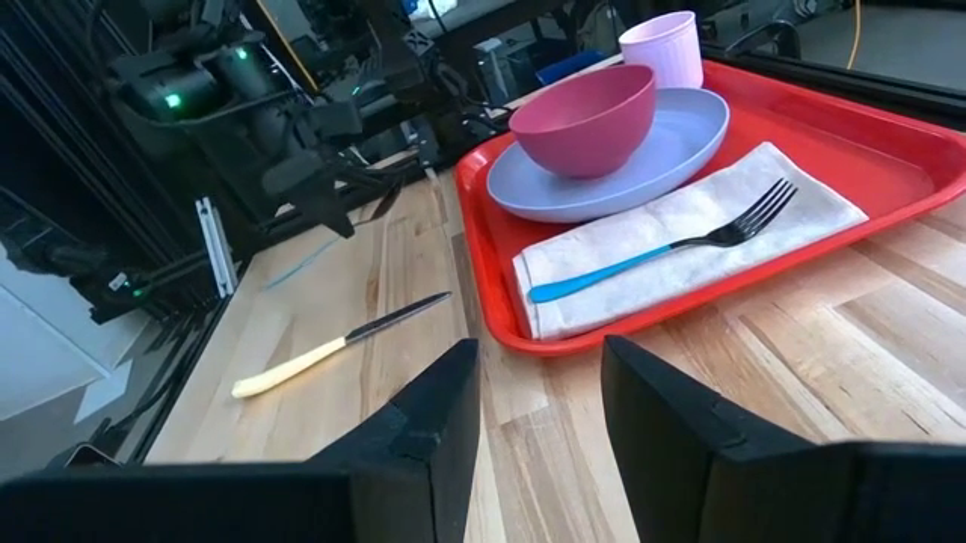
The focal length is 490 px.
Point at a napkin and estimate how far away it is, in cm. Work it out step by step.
Position in the image: (682, 216)
Endpoints: (523, 303), (817, 180)
Span in pixels = sqrt((817 - 523)^2 + (303 - 180)^2) = 319 px
Real span ≈ 23.1 cm
Distance = focal length * real span / span in pixels = 490 * 23.1 / 319 = 35.5 cm
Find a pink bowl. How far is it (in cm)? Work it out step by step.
Position in the image: (581, 125)
Endpoints: (522, 148), (654, 104)
Span in pixels = sqrt((654 - 522)^2 + (148 - 104)^2) = 139 px
Real span ≈ 12.7 cm
Distance = focal length * real span / span in pixels = 490 * 12.7 / 139 = 44.8 cm
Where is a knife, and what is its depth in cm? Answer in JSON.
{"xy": [252, 385], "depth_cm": 44.1}
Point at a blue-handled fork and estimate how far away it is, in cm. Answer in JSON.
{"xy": [743, 228], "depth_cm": 35.3}
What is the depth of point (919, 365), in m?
0.241
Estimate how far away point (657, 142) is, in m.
0.505
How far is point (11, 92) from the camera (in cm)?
214.0
